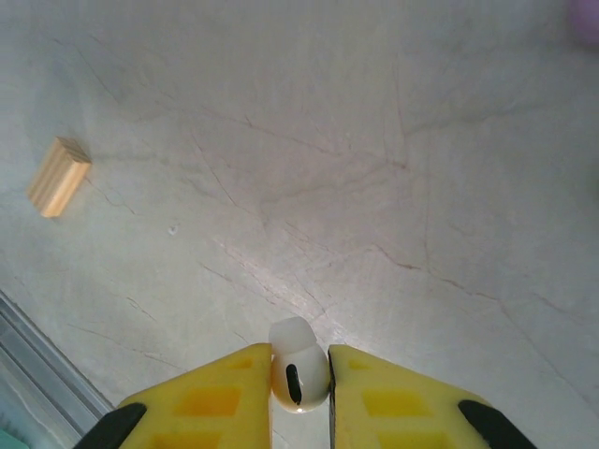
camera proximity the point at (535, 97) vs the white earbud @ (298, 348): The white earbud @ (298, 348).
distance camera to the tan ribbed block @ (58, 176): 28 centimeters.
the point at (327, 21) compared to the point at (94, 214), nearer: The point at (327, 21).
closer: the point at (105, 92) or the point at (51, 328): The point at (105, 92).
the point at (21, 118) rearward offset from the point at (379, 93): 11 centimeters.
